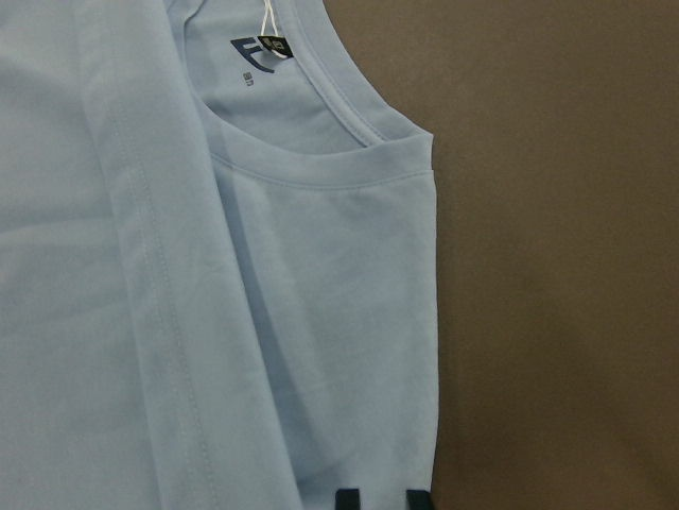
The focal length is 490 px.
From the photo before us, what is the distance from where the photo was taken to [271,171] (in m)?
0.225

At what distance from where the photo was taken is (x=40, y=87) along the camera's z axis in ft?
0.862

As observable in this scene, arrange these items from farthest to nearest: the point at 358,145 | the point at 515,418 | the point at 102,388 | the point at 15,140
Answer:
the point at 15,140, the point at 358,145, the point at 102,388, the point at 515,418

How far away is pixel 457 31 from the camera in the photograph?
24.3 centimetres

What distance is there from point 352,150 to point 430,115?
0.040 m

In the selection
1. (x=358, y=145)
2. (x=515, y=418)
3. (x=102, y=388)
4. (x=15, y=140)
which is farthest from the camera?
(x=15, y=140)

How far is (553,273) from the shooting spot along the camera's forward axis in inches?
7.63

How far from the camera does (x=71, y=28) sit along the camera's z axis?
0.278 m

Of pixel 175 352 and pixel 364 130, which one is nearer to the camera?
pixel 175 352

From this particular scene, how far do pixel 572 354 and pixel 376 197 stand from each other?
0.099 metres

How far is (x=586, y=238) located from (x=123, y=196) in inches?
8.06

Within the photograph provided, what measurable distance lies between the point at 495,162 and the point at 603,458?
0.400 feet

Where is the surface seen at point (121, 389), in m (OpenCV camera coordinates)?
(-0.088, 0.055, 0.198)

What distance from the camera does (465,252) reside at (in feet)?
0.660

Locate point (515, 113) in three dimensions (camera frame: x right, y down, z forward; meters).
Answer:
(0.079, -0.064, 0.222)

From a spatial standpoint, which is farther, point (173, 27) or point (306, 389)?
point (173, 27)

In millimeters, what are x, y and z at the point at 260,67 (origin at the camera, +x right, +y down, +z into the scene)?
(-41, -94, 248)

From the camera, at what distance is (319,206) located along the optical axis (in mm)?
215

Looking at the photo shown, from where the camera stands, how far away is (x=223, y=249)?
0.214 m

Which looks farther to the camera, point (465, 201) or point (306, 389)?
point (465, 201)

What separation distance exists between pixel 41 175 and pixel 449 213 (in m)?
0.198

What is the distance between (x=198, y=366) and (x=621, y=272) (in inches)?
6.71

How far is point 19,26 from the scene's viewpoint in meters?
0.283
